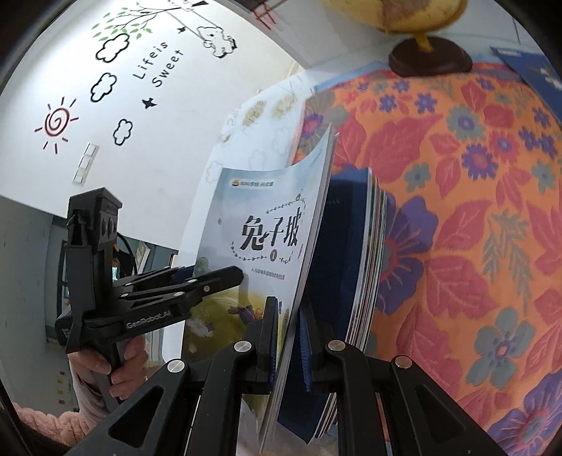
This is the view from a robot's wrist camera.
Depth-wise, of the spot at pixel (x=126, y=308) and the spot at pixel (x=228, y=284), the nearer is the spot at pixel (x=126, y=308).
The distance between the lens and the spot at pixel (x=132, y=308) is one hundred fourteen millimetres.
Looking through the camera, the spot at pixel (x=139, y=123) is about nine hundred seventy-six millimetres away.
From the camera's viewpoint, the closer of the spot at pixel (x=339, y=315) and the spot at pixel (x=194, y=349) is the spot at pixel (x=339, y=315).
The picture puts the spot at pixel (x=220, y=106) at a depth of one thousand three hundred forty-three millimetres.
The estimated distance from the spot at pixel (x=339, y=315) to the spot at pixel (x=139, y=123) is one thousand five hundred eighteen millimetres.
